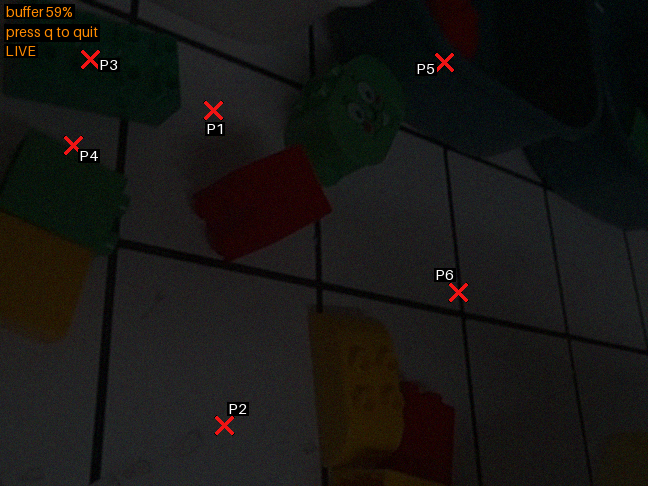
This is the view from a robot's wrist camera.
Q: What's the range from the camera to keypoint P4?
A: roughly 244 millimetres
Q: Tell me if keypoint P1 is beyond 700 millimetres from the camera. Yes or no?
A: no
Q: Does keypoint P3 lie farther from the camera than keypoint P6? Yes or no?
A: no
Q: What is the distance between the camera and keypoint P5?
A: roughly 320 millimetres
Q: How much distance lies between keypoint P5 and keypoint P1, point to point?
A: roughly 110 millimetres
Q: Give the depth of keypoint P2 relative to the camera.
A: roughly 257 millimetres
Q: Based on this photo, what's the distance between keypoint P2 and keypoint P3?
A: roughly 144 millimetres
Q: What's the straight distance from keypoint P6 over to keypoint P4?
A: roughly 217 millimetres
